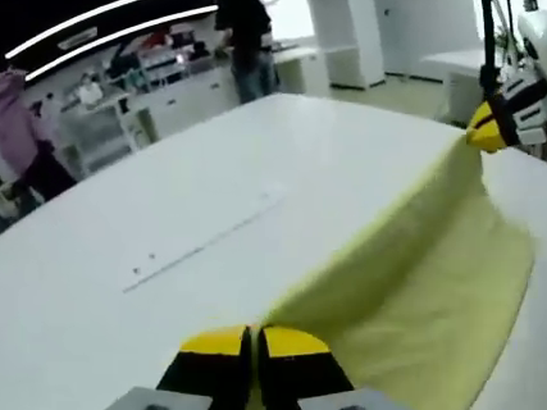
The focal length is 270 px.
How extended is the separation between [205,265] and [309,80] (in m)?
2.859

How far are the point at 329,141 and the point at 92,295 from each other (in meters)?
0.530

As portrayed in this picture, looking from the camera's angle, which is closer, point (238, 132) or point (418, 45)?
point (238, 132)

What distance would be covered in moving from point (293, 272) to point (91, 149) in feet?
6.917

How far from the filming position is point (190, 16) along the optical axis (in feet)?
15.096

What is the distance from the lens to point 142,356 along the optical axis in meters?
0.232

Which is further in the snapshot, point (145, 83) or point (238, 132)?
point (145, 83)

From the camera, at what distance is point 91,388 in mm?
195

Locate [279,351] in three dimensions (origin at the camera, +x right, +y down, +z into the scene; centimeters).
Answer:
(0.3, 5.2, 8.7)

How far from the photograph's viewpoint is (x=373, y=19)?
3443mm

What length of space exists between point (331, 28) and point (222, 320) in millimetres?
4655

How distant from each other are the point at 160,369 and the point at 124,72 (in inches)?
239.01

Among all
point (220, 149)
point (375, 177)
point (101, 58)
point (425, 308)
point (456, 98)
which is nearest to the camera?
point (425, 308)

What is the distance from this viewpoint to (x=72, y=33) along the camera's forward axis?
11.868 ft

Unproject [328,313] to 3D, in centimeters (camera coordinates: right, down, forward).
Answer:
(3.2, 6.0, 14.2)

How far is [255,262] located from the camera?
32.5cm

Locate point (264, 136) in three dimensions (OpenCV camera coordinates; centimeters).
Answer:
(-2.1, -17.0, 66.1)

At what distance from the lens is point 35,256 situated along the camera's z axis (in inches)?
16.58

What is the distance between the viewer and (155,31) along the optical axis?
4.502m

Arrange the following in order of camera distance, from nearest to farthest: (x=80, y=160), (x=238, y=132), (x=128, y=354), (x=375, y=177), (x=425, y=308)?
(x=425, y=308), (x=128, y=354), (x=375, y=177), (x=238, y=132), (x=80, y=160)

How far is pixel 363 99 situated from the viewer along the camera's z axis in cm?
337.0

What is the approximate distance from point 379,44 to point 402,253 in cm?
472.4
